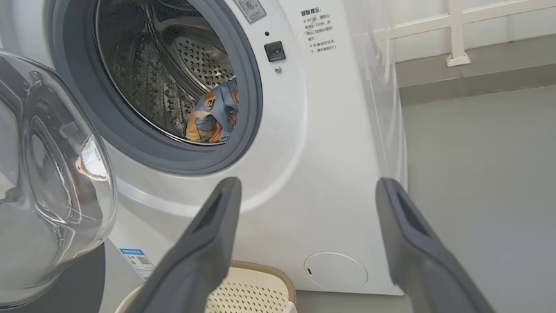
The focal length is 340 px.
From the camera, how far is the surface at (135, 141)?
Roughly 559 millimetres
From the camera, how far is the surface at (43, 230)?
Roughly 317 millimetres
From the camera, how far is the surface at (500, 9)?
Roughly 972 millimetres
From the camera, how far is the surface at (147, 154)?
Roughly 557 millimetres
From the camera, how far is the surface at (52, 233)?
Roughly 322 millimetres
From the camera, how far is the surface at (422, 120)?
Roughly 1011 millimetres
